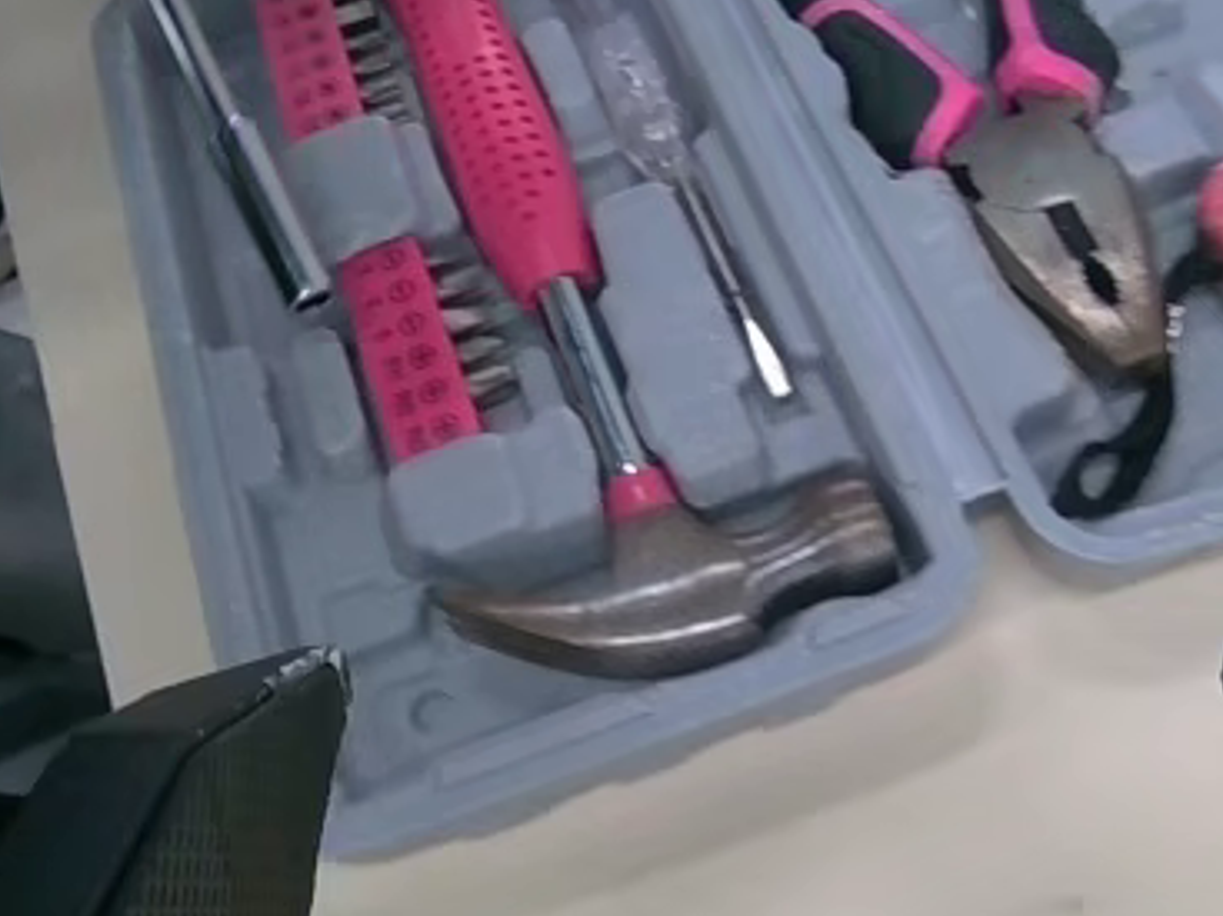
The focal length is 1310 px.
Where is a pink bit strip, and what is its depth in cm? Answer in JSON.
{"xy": [364, 268], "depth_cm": 24.4}
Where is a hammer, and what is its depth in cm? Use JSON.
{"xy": [658, 594], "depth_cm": 20.9}
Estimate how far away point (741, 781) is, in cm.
21.1
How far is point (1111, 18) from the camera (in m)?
0.246
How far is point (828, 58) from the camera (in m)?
0.249
